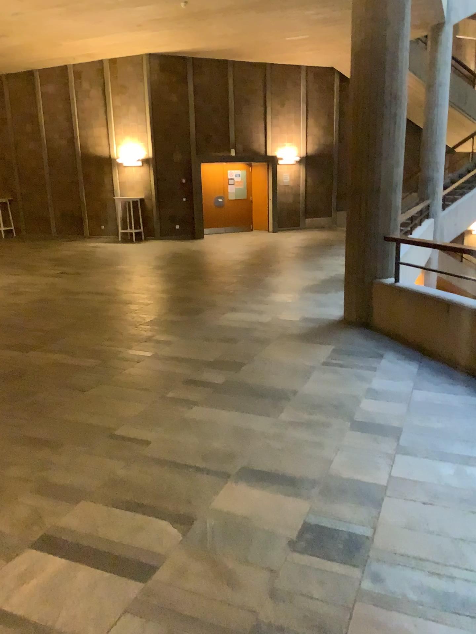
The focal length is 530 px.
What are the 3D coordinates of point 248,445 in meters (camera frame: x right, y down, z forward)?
(0.06, 0.79, 3.07)

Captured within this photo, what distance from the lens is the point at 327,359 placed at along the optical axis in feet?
14.8

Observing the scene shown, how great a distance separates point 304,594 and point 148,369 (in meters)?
2.68

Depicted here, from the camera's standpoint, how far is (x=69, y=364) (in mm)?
4531

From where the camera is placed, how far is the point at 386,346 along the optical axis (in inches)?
190

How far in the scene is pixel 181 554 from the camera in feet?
7.13

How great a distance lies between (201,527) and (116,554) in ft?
1.24

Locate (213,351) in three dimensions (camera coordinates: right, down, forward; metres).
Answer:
(-0.21, 0.38, 4.75)

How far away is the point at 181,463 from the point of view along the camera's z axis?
290 centimetres

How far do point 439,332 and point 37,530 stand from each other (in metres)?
3.40

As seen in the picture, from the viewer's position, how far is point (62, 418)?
3469mm

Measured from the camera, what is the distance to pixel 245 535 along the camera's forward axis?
90.1 inches

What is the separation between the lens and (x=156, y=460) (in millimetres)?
2926

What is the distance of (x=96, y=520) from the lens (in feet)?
7.92

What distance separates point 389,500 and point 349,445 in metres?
0.54

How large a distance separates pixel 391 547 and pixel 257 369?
2.23 meters

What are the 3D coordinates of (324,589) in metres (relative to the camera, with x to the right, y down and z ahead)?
(0.33, 1.05, 1.97)

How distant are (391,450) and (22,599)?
1967 mm
